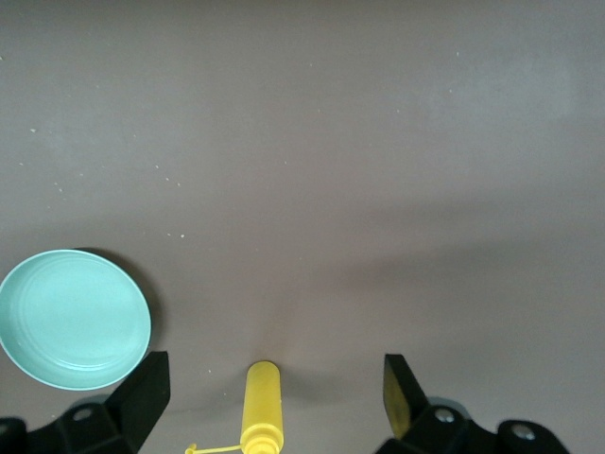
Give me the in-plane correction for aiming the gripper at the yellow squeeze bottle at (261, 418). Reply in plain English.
Go 1.4 inches to the left and 7.2 inches down.
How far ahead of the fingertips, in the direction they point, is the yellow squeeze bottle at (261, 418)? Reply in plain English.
9.0 inches along the approach axis.
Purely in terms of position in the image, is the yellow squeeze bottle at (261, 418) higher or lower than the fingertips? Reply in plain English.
In the image, the yellow squeeze bottle at (261, 418) appears lower than the fingertips.
